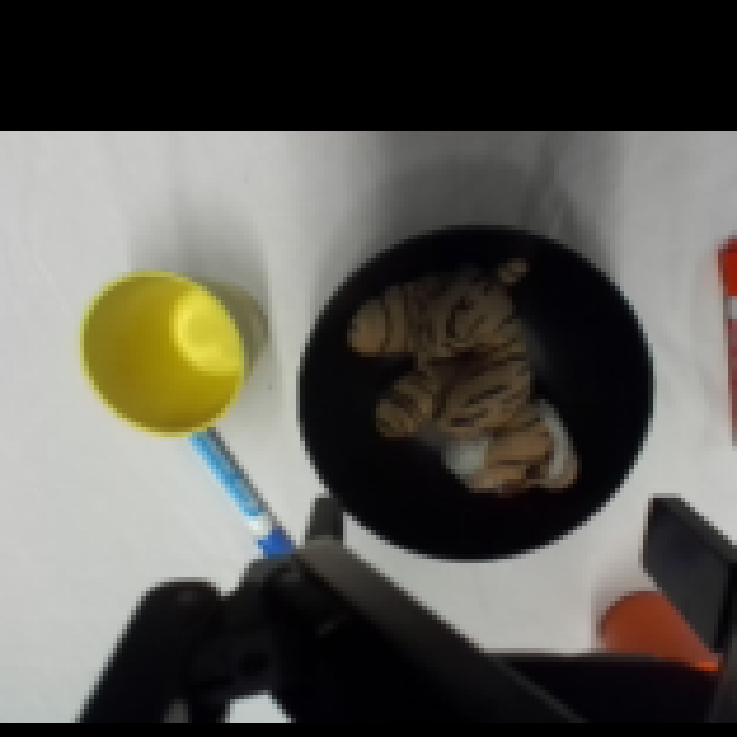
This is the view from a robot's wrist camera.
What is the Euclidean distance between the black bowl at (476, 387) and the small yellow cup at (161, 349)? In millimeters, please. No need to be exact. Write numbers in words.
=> one hundred eighty-one millimetres
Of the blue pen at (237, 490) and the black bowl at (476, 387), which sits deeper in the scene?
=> the blue pen
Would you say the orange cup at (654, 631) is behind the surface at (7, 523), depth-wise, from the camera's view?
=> no
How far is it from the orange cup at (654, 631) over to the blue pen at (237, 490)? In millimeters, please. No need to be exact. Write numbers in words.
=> two hundred sixty-seven millimetres
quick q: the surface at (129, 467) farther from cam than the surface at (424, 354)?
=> yes
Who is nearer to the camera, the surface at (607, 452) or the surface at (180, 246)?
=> the surface at (607, 452)
